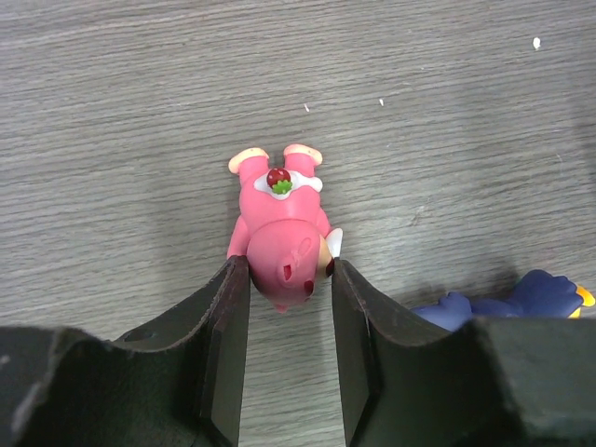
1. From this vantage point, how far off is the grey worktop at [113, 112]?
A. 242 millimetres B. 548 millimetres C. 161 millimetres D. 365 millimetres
C
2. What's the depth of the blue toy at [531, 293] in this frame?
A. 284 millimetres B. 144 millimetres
B
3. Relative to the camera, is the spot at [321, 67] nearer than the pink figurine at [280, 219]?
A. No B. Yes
A
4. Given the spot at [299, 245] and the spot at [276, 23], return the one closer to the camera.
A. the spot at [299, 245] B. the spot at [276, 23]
A
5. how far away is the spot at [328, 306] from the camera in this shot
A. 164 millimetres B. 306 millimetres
A
